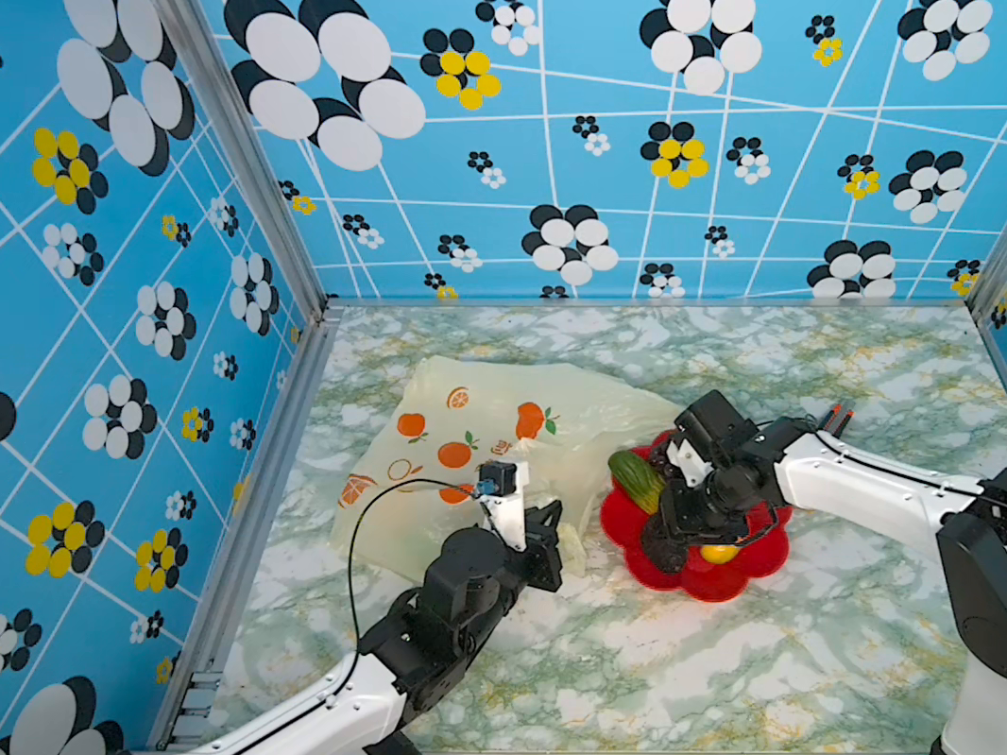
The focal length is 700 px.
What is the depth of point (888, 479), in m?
0.568
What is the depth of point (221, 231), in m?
0.992
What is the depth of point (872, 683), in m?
0.830
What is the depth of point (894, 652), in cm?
85.2
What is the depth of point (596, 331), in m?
1.197
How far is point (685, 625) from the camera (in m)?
0.880
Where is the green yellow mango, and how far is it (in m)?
(634, 475), 0.924 m
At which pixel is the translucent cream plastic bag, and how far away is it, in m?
(421, 430), 0.997 m
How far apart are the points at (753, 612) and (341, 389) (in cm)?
70.7
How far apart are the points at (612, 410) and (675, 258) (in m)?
0.390
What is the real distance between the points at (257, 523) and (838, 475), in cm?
80.5
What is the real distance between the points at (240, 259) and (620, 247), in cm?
59.3
